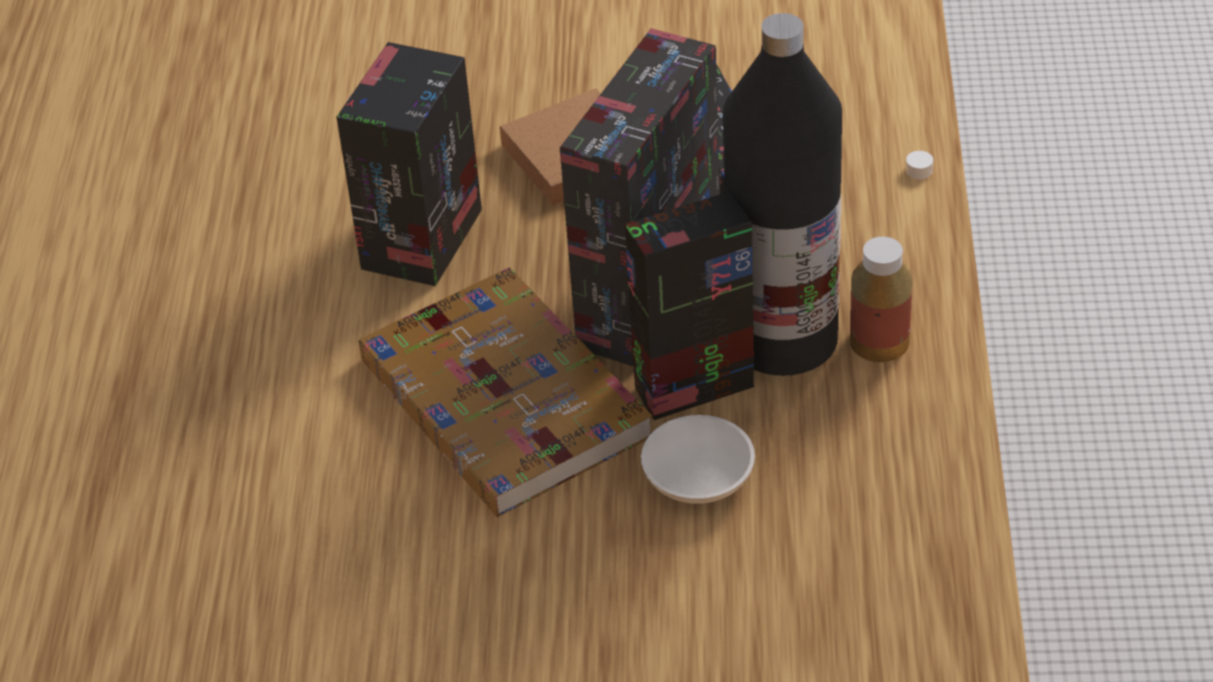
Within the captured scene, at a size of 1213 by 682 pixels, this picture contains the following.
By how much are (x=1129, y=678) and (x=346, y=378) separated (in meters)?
1.284

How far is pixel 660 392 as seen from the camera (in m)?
1.948

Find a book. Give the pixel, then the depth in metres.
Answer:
(505, 390), 1.967 metres

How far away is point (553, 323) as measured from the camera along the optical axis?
2.017 meters

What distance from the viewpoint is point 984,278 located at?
3432 millimetres

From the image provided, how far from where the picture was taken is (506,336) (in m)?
2.009

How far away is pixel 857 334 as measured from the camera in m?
1.993

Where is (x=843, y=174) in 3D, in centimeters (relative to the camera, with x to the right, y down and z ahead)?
(20.2, -14.2, 216.2)

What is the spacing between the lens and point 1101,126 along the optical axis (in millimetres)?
3644

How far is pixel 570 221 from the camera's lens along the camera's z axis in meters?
1.929

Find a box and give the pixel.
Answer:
[410, 162]

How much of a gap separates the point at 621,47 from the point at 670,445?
50.5cm

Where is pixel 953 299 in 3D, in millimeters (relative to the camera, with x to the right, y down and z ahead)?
(280, -33, 2047)

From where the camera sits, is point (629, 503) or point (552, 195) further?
point (552, 195)

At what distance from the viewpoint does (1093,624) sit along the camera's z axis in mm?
3002

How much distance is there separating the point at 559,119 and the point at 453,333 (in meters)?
0.274

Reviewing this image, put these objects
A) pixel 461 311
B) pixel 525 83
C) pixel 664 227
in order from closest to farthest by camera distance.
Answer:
pixel 664 227 → pixel 461 311 → pixel 525 83

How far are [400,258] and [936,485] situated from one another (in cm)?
48.5

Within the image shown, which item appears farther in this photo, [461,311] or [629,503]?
[461,311]
